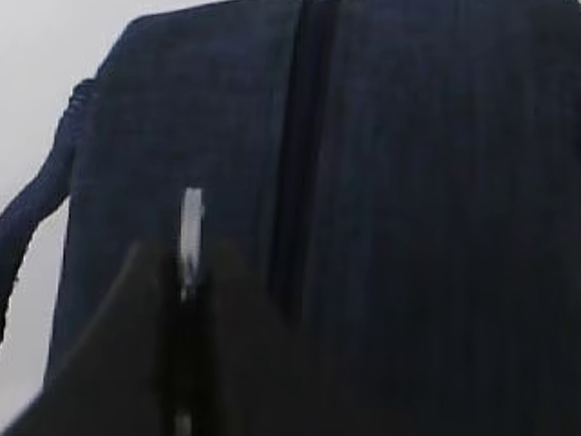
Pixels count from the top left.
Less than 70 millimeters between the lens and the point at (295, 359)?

Nope

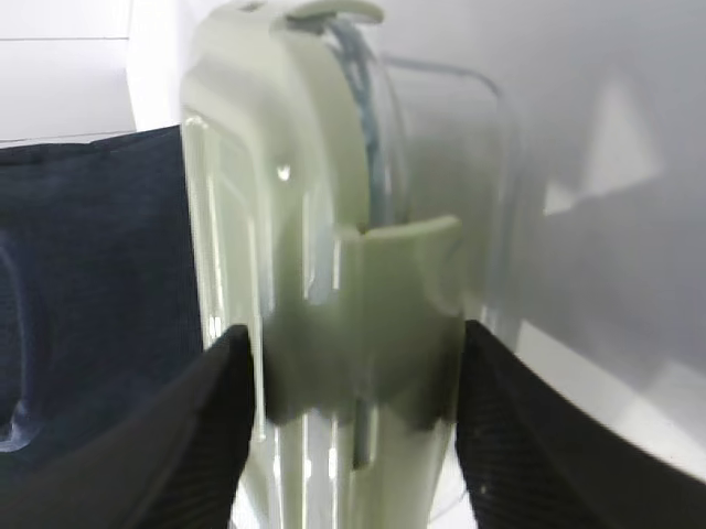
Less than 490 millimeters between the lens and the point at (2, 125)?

Nope

